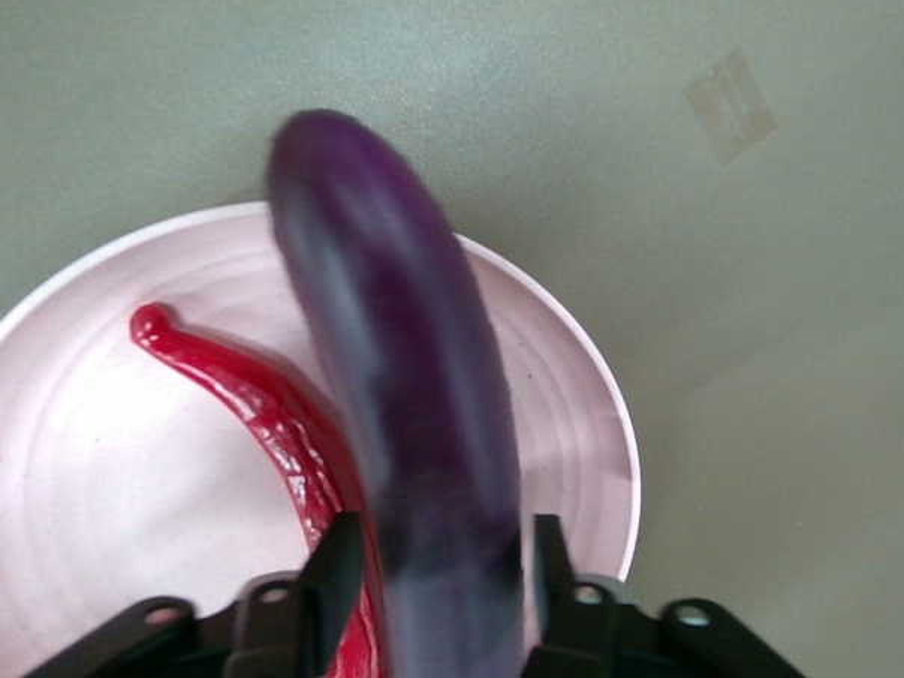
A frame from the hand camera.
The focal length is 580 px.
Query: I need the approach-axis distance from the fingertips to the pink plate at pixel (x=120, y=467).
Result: around 0.4 inches
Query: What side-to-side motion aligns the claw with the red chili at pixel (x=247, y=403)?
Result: left: 2.3 inches
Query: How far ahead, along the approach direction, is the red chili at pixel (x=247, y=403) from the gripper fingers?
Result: around 0.3 inches
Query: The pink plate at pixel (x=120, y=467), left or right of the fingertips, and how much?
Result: left: 3.9 inches
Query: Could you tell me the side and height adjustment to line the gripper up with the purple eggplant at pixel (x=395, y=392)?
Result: left: 0.4 inches / up: 1.9 inches
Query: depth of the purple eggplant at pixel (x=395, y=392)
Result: around 5.5 inches
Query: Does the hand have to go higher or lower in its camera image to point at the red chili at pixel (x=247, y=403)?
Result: up
